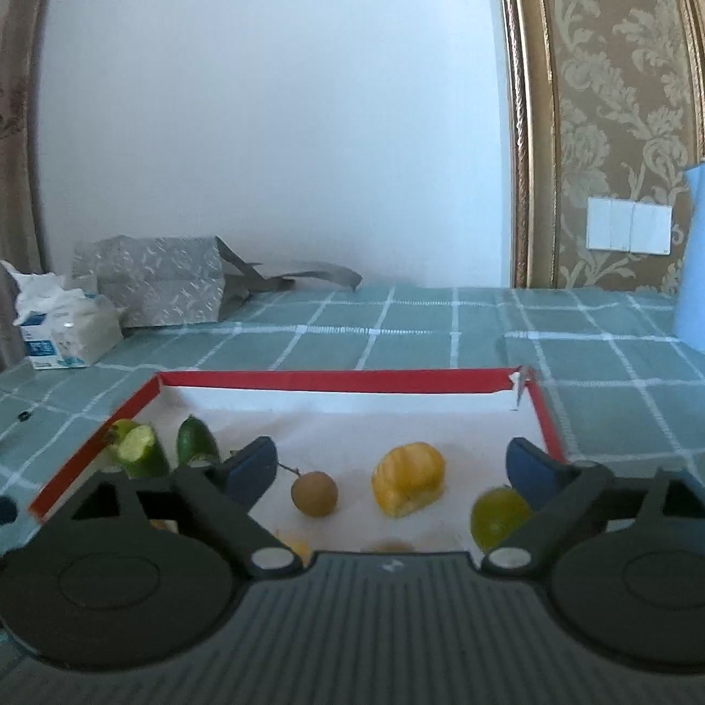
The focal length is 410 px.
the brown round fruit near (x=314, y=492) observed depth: 214 mm.
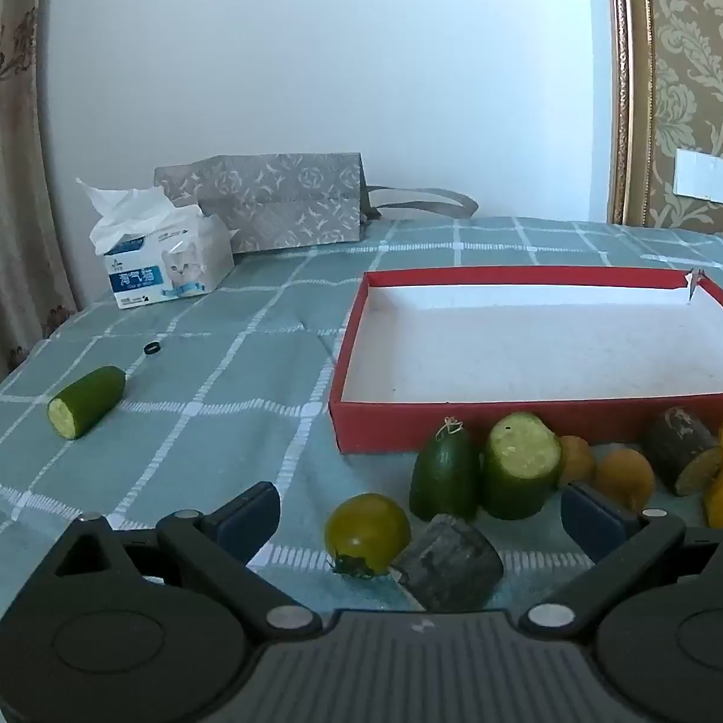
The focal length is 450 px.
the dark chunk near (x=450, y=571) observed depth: 141 mm.
